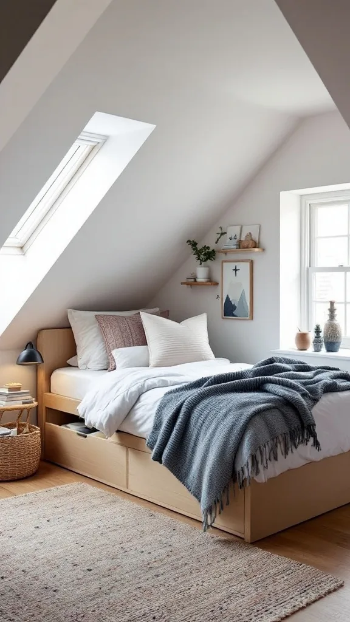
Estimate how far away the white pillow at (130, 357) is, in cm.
443.0
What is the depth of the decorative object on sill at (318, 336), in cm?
460.5
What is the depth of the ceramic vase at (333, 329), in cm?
449.6
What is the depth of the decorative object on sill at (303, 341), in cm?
464.1
